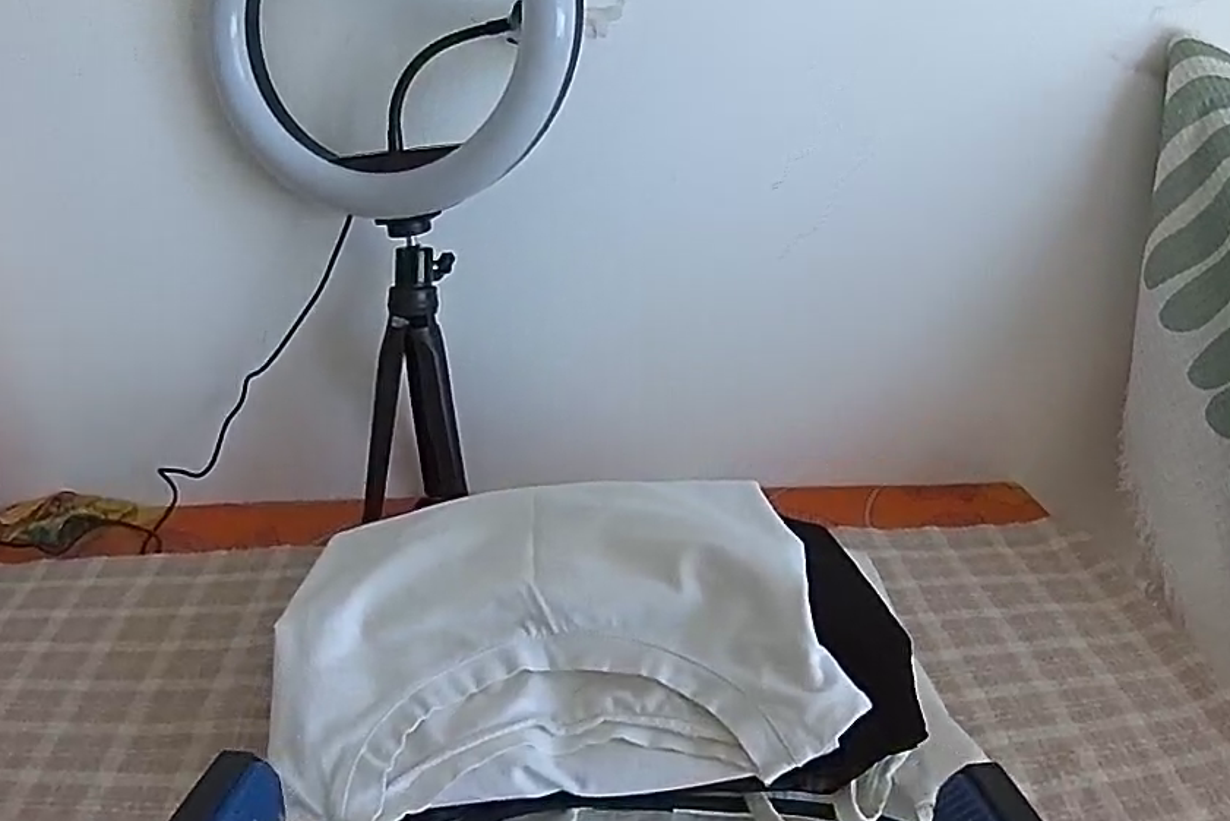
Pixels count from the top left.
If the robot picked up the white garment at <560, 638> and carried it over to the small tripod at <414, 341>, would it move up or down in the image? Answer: up
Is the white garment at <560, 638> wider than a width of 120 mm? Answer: yes
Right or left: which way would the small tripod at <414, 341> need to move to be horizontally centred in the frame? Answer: right
